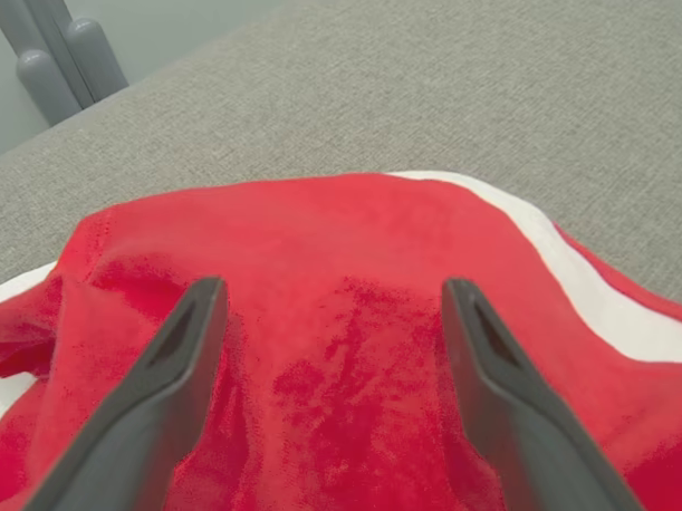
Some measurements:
Distance of the spot at pixel column 670, row 11 from camera < 20 cm? Answer yes or no.
Answer:
no
Distance of the spot at pixel column 115, row 165 from camera < 40 cm? Answer yes or no.
Answer:
yes
Distance of the spot at pixel column 376, row 112 from camera < 20 cm? Answer yes or no.
Answer:
no
Distance of the spot at pixel column 106, row 141 from camera < 20 cm? Answer yes or no.
Answer:
no
